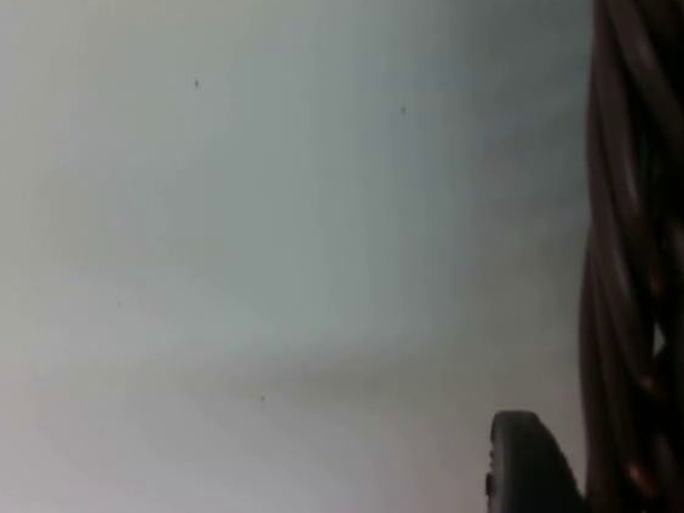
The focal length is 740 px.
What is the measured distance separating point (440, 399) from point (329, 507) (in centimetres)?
3.7

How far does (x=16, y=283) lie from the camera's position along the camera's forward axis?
198 mm

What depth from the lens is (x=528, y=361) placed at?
16.0 cm

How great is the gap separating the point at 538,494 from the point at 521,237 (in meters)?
0.070

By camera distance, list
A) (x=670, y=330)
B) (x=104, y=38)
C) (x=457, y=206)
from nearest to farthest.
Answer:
1. (x=670, y=330)
2. (x=457, y=206)
3. (x=104, y=38)

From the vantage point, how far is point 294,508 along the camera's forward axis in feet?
0.578

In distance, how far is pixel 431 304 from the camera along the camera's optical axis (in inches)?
6.52

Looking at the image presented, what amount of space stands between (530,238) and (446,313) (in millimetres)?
25

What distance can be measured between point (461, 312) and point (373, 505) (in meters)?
0.049

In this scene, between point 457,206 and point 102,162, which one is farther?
point 102,162

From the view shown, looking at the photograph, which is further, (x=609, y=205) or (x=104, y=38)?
(x=104, y=38)

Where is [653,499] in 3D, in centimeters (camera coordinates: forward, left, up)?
(10.3, -4.3, -3.4)

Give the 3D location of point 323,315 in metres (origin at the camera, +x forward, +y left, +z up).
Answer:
(0.173, 0.004, -0.014)

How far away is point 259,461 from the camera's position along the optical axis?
0.179 metres

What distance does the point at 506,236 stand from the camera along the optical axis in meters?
0.160

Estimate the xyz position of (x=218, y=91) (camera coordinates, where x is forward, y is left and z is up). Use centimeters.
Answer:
(17.9, 3.0, 4.0)

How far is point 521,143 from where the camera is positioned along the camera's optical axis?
0.158 meters

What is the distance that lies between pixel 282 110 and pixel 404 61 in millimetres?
31

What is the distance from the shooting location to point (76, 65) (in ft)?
0.623

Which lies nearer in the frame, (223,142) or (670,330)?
(670,330)

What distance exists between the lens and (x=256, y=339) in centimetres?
17.8

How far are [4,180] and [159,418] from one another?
2.96 inches

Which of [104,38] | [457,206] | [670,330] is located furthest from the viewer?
[104,38]
